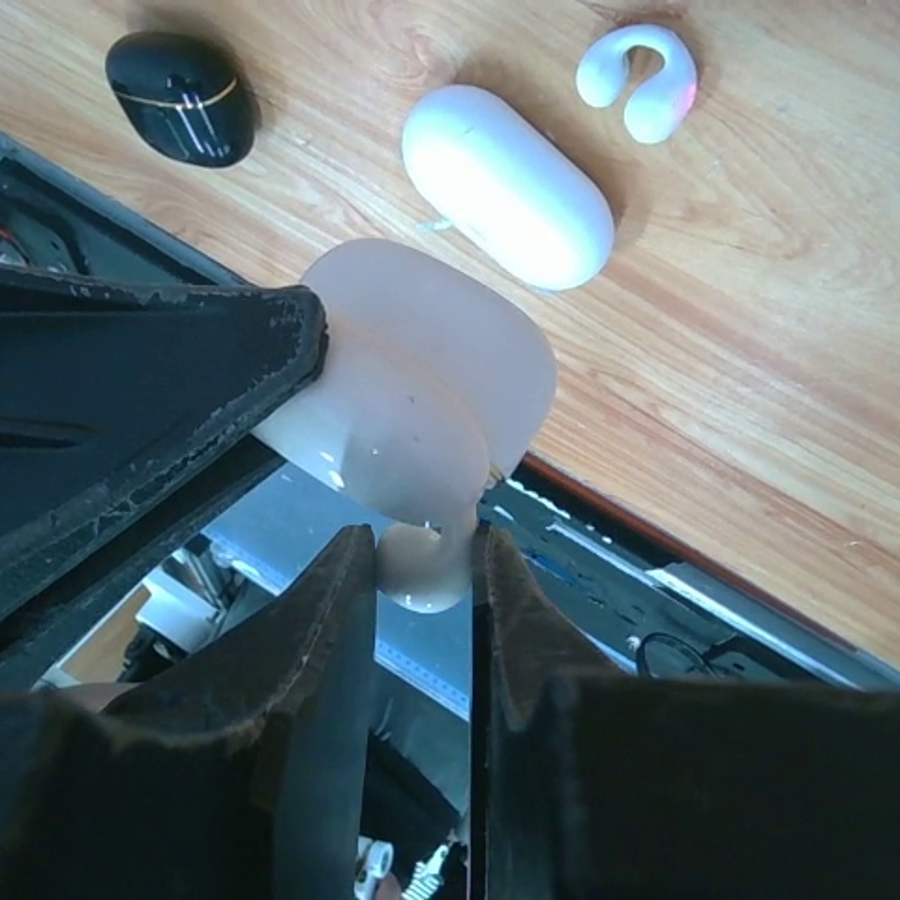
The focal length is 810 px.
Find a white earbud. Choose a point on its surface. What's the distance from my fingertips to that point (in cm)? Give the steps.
Where the fingertips would meet: pixel (413, 543), depth: about 14.9 cm
White earbud: pixel (660, 102), depth: about 18.0 cm
Ahead = object depth - fingertip depth = 18.0 - 14.9 = 3.1 cm
Right of the fingertips: about 5.4 cm
Down from the fingertips: about -9.5 cm
Straight-line distance = sqrt(ahead^2 + right^2 + down^2) = sqrt(3.1^2 + 5.4^2 + (-9.5)^2) = 11.4 cm
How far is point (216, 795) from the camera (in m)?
0.053
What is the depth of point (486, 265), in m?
0.277
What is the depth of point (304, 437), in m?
0.122
